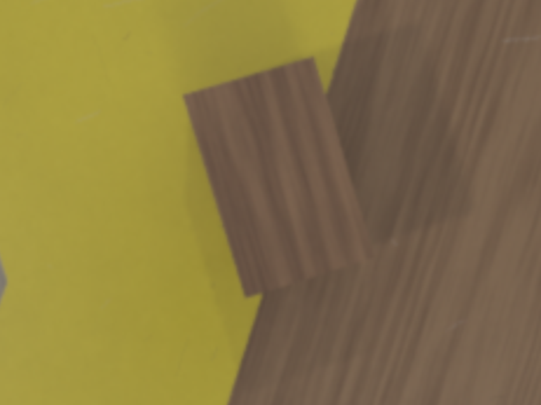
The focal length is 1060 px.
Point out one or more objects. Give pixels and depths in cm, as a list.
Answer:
- block (279, 176): 29.1 cm

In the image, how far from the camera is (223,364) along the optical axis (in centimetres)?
33.3

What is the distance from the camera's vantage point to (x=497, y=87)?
1.084 ft

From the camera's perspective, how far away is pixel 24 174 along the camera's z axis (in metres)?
0.328

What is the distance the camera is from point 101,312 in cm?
33.1

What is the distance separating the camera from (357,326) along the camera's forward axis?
0.333m
